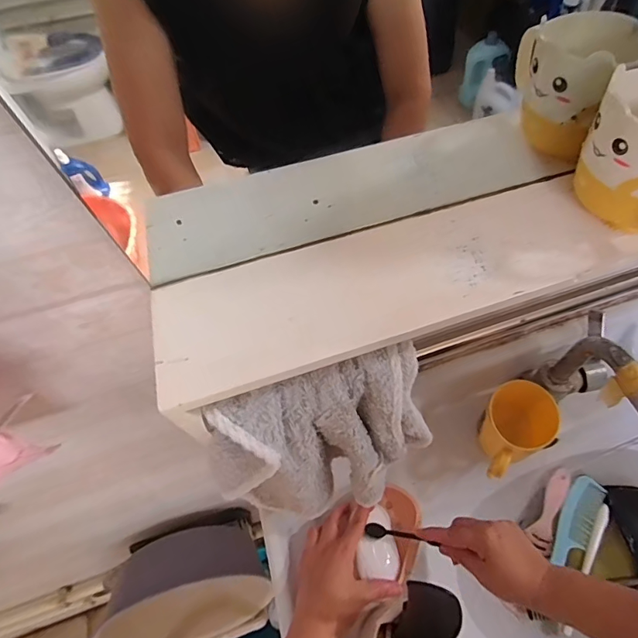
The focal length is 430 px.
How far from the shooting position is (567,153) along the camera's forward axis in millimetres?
318

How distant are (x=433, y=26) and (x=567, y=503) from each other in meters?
2.514

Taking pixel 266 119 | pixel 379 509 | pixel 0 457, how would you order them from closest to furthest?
1. pixel 0 457
2. pixel 379 509
3. pixel 266 119

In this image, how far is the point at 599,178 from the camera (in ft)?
0.882

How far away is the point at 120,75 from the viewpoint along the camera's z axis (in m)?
0.617

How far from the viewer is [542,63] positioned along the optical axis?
0.951 feet

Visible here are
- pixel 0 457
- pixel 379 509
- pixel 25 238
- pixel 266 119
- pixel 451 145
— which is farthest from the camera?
pixel 266 119

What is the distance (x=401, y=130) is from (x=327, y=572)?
62.6 cm

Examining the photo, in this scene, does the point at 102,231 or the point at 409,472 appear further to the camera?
the point at 409,472

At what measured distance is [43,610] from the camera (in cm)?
97.7

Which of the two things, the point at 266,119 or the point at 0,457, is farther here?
the point at 266,119

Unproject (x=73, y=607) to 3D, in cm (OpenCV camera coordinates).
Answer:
(-49.1, 59.1, 101.7)

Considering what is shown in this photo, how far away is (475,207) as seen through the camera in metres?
0.325

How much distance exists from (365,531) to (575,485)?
1.167 ft

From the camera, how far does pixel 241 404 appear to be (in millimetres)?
325

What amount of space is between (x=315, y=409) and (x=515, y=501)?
0.483 metres

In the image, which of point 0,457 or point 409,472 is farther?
point 409,472

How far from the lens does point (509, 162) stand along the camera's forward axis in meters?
0.351

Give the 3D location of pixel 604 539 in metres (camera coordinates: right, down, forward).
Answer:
(0.417, 0.318, 0.591)

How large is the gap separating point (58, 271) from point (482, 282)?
0.278 meters

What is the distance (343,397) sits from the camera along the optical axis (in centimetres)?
33.8

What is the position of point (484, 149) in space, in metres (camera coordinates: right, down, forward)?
(0.151, -0.154, 0.365)

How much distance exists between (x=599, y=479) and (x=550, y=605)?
0.321m
